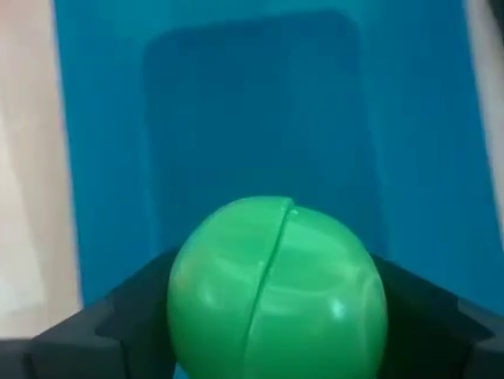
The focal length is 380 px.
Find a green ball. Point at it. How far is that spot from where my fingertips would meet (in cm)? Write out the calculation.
Where the fingertips would meet: pixel (260, 270), depth ≈ 10.9 cm
Green ball: pixel (276, 307), depth ≈ 6.8 cm
Ahead = object depth - fingertip depth = 6.8 - 10.9 = -4.1 cm
Right of the fingertips ≈ -0.1 cm
Down from the fingertips ≈ 0.0 cm
Total distance = √(ahead² + right² + down²) = √((-4.1)² + (-0.1)² + 0.0²) = 4.1 cm
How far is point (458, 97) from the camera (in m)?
0.176
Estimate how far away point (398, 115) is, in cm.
17.7
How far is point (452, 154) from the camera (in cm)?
17.5
